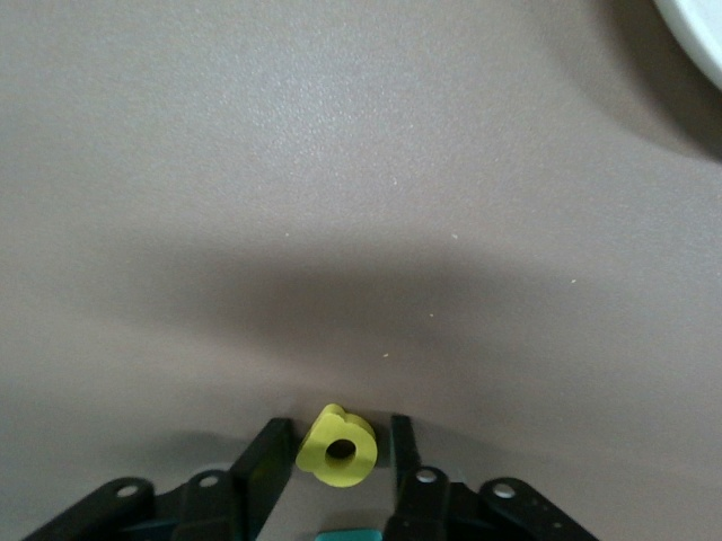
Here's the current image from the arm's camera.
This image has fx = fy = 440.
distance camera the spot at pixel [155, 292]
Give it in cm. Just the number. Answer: 14.2
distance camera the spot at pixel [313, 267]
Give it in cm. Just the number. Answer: 14.4
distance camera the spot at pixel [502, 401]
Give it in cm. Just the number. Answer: 15.7
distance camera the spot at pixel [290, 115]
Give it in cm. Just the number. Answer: 13.5
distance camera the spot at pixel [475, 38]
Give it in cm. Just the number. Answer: 13.4
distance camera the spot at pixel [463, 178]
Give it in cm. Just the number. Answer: 14.1
